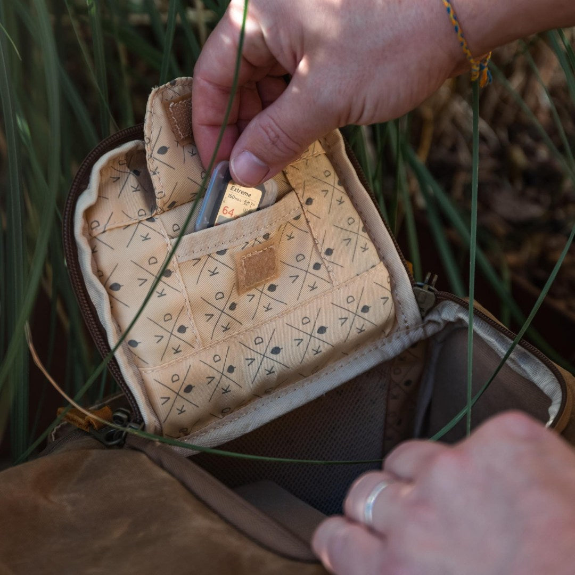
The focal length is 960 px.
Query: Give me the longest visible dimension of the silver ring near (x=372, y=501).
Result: 19 mm or so.
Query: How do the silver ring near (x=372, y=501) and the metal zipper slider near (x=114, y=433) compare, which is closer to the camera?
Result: Pretty sure it's the silver ring.
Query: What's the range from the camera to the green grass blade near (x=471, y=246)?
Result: It's 464 mm away.
